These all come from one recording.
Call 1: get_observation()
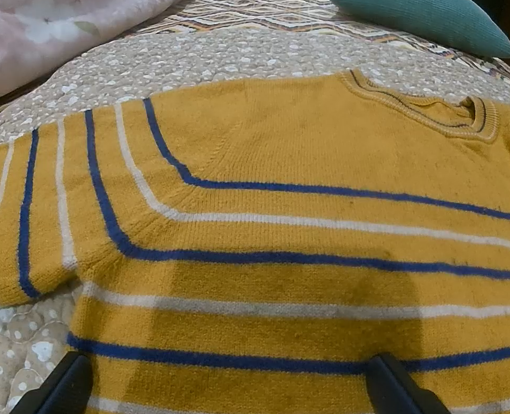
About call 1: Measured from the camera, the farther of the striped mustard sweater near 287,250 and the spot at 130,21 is the spot at 130,21.
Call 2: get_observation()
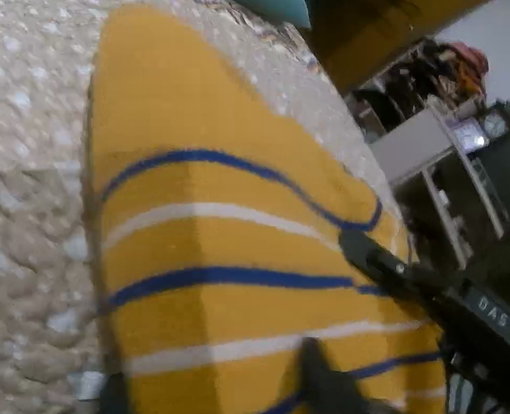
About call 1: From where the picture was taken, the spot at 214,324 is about 10.3 cm away.
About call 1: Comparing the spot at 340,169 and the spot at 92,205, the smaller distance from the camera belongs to the spot at 92,205.
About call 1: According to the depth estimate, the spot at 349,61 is 33.3 cm from the camera.
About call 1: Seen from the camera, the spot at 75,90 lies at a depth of 27.2 cm.
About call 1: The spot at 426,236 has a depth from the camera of 13.5 cm.
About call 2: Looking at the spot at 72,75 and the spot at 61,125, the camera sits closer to the spot at 61,125.
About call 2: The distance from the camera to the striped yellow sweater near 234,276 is 9.8 cm.
